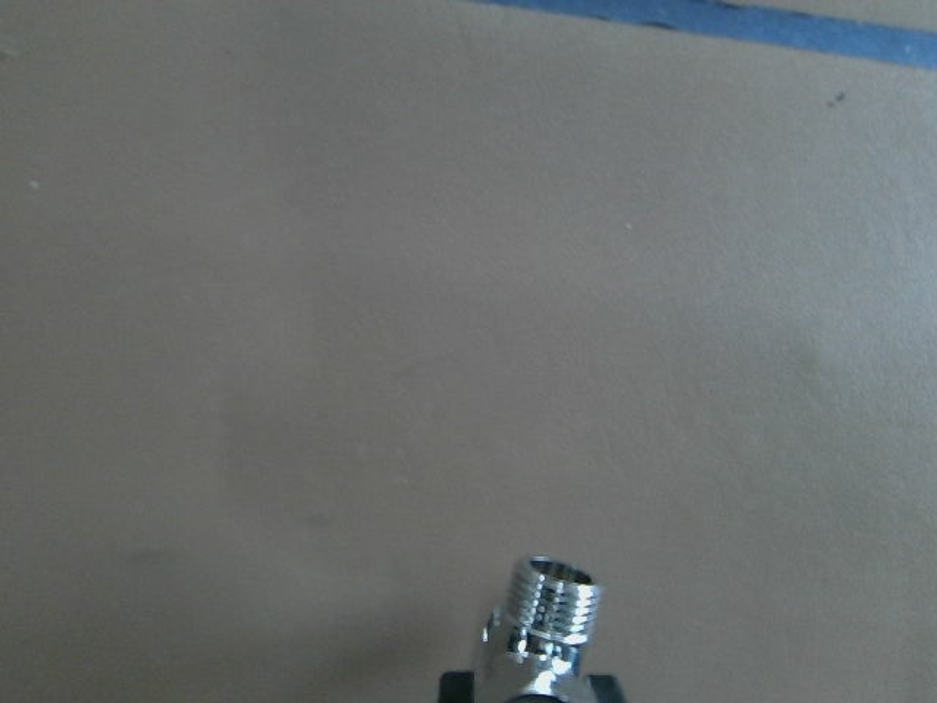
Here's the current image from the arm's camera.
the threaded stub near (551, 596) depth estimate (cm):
14.3
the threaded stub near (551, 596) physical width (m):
0.019
